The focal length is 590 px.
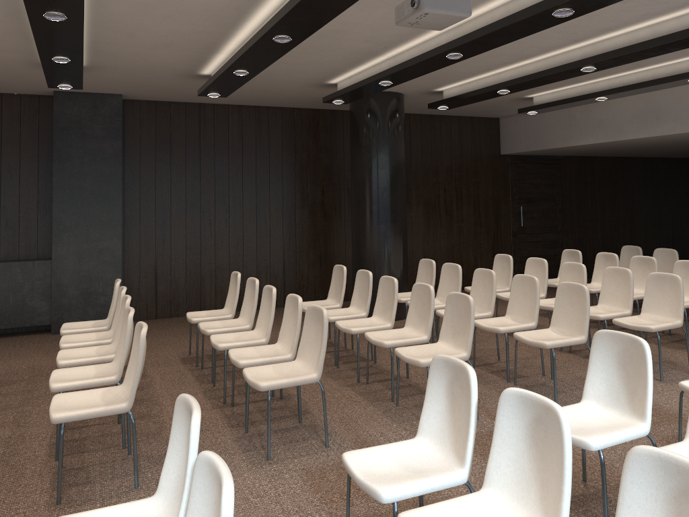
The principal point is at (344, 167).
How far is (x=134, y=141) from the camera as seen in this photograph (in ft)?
27.8

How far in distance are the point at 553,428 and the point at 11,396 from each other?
4.85m

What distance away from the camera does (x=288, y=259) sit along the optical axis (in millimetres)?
9300

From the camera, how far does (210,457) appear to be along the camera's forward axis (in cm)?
179

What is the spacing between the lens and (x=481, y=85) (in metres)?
7.41

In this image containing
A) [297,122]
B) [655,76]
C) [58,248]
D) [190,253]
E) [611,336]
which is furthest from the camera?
[297,122]

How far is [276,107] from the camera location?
30.7 feet

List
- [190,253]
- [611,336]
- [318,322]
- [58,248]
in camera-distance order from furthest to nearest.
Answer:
[190,253] → [58,248] → [318,322] → [611,336]

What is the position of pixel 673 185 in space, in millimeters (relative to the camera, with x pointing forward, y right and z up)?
(13002, 7262, -398)

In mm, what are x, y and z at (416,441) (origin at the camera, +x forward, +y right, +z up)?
(2899, 352, -1346)

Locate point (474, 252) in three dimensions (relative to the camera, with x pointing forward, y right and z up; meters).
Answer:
(10.74, 2.36, -1.55)

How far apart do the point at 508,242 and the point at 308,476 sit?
821cm

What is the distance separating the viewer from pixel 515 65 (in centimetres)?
672

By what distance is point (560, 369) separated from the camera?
223 inches

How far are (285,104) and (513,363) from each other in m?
5.11

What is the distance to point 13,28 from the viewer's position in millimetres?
4976

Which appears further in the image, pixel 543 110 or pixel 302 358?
pixel 543 110

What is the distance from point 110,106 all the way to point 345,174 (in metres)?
3.78

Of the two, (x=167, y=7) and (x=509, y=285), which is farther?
(x=509, y=285)

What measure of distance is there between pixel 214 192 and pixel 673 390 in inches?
249

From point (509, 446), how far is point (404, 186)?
5.99 metres

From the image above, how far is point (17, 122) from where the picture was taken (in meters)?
7.88

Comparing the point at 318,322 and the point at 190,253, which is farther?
the point at 190,253
